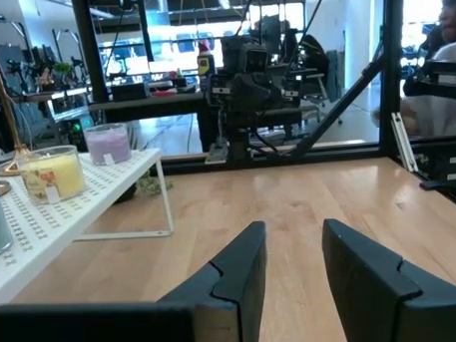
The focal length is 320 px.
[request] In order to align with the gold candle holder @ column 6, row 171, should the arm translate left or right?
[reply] My answer: left.
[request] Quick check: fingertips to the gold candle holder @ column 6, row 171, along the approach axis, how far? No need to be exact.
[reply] 27 cm ahead.
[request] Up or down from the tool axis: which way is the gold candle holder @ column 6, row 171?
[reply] It's down.
